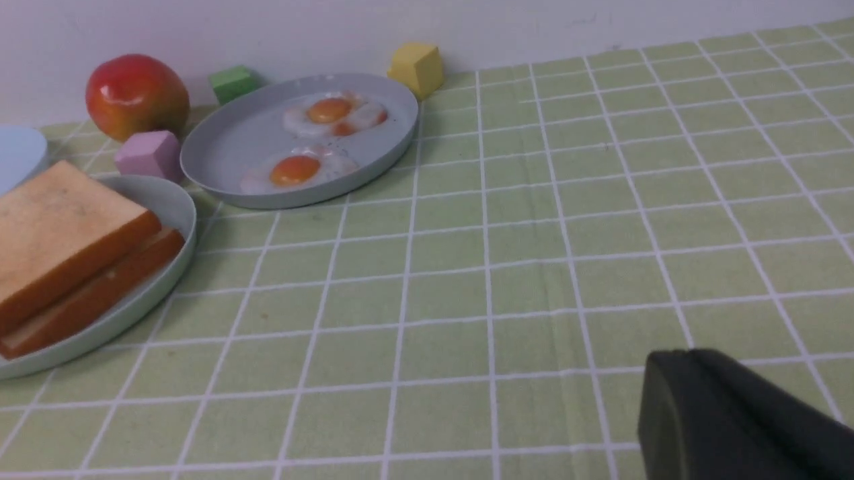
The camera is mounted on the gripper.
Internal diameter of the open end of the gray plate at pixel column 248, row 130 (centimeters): 18 centimeters
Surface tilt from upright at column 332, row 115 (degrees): 85°
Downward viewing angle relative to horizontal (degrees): 39°
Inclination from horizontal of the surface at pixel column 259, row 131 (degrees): 2°
